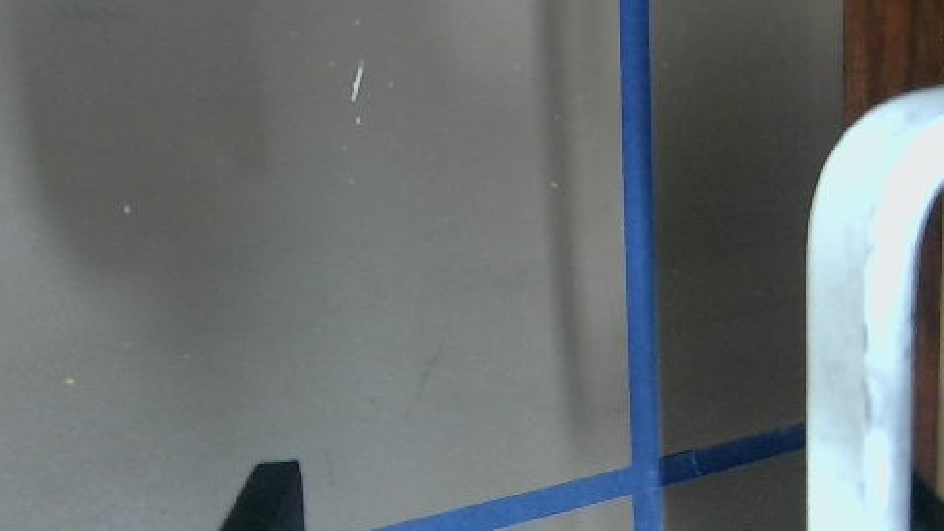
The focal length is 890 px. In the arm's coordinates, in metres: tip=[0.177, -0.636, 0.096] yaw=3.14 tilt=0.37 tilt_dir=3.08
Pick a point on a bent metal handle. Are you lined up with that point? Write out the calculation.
Bent metal handle: at (877, 326)
Where the gripper would land: (416, 315)
Error right in the image ≈ 0.033 m
Error up in the image ≈ 0.035 m
Image right, in the arm's axes = (cos(yaw), sin(yaw)) = (cos(3.14), sin(3.14)) = (-1.000, 0.002)
Image up, in the arm's axes = (-sin(yaw), cos(yaw)) = (-0.002, -1.000)
Move = error right · image right + error up · image up = 0.033 · (-1.000, 0.002) + 0.035 · (-0.002, -1.000) = (-0.033, -0.035) m
Goal = tip + move = (0.177, -0.636) + (-0.033, -0.035) = (0.144, -0.671) m
Length of the move = √((-0.033)² + (-0.035)²) = 0.048 m
Lined up (within 0.02 m)? 0.048 ≥ 0.02, so no
